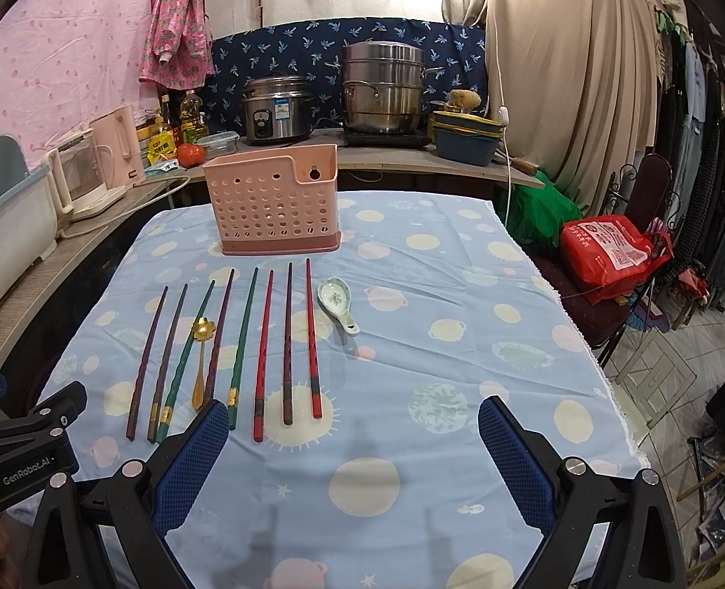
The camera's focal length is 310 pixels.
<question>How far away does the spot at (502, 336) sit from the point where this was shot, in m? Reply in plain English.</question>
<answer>Along the camera's viewing axis, the spot at (502, 336) is 0.316 metres out.</answer>
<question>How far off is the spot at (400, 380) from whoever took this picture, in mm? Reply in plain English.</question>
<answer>The distance between the lens and the spot at (400, 380) is 272 millimetres.</answer>
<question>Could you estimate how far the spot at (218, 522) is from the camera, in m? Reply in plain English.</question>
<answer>In this image, the depth of the spot at (218, 522) is roughly 0.161 metres.</answer>
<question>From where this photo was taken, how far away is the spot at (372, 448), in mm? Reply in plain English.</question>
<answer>The spot at (372, 448) has a depth from the camera of 220 millimetres.</answer>
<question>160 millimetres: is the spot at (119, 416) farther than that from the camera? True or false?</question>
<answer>true</answer>
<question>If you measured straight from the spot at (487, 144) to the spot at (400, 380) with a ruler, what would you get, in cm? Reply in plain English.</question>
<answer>The direct distance between the spot at (487, 144) and the spot at (400, 380) works out to 79.4 centimetres.</answer>
